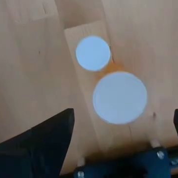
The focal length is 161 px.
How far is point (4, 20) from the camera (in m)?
0.163
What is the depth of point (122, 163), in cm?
20.7
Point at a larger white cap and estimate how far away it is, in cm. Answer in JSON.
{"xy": [120, 97], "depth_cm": 13.0}
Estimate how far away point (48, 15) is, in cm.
16.5
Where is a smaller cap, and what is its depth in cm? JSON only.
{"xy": [93, 53], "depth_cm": 12.1}
